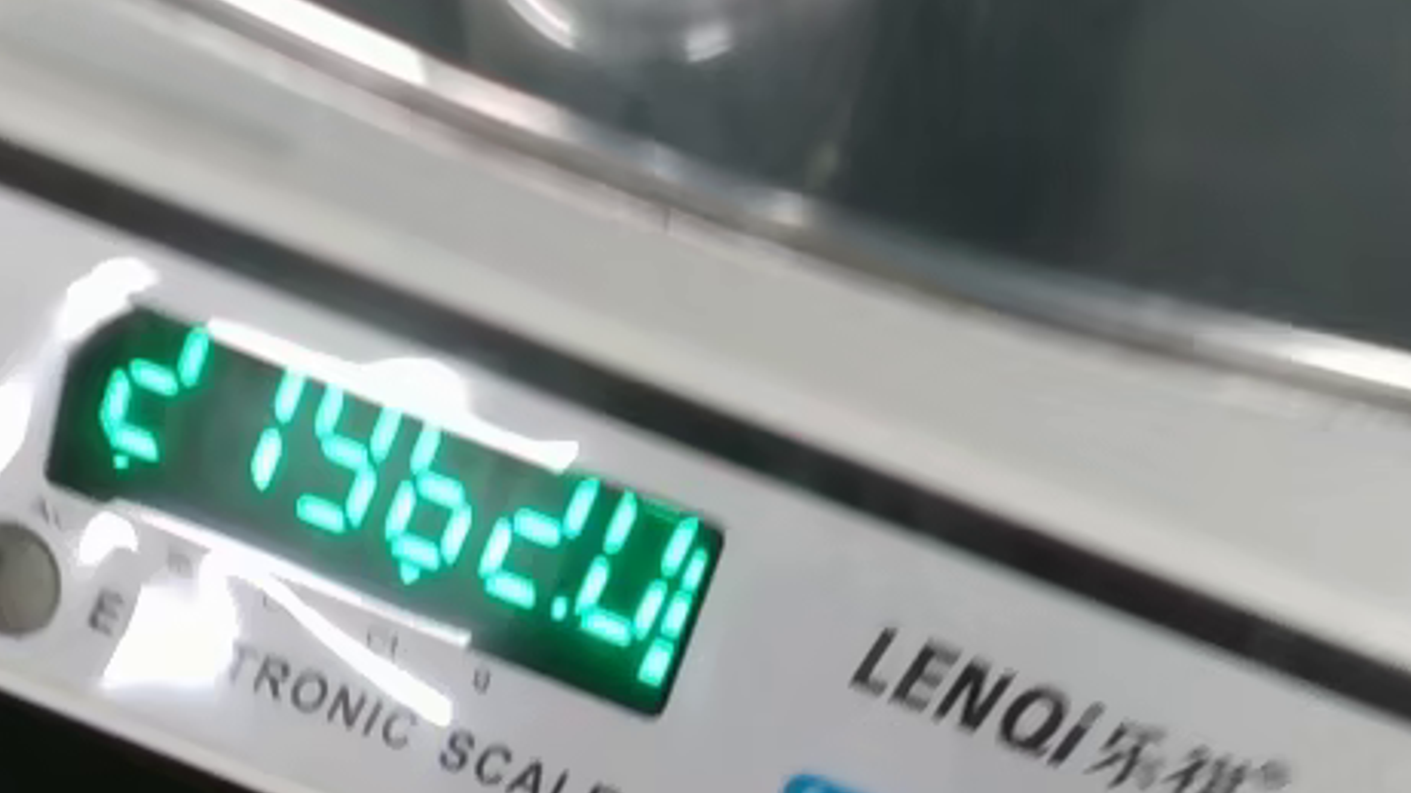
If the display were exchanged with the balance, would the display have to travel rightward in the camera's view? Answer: Yes
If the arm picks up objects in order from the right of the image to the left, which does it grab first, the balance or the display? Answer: The balance
